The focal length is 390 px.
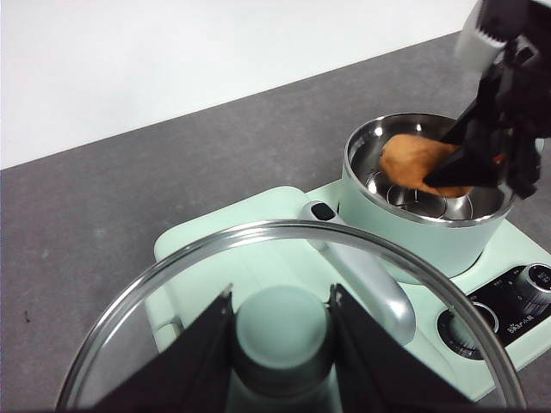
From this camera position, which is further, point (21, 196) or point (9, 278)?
point (21, 196)

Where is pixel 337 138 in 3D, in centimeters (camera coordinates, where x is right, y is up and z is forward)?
(8.8, 10.9, 62.3)

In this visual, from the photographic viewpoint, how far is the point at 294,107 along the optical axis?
2.247 ft

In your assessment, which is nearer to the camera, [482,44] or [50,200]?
[482,44]

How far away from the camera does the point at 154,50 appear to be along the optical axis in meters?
0.585

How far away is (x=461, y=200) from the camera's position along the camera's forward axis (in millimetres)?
396

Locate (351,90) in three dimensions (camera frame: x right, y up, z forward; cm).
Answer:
(12.8, 21.4, 71.9)

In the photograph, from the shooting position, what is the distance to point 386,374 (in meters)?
0.075

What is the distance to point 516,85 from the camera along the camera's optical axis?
0.909 ft

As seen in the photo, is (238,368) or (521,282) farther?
(521,282)

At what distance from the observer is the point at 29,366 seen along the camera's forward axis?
0.381 meters

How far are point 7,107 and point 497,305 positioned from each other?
0.637 metres

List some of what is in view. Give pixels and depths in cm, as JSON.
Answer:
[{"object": "steel pot", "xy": [421, 226], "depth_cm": 32.6}, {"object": "potato", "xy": [412, 162], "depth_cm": 35.9}]

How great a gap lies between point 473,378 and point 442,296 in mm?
200

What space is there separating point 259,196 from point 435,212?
177mm

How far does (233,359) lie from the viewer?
0.357 feet

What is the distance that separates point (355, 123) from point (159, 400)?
623 millimetres

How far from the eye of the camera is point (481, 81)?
316mm
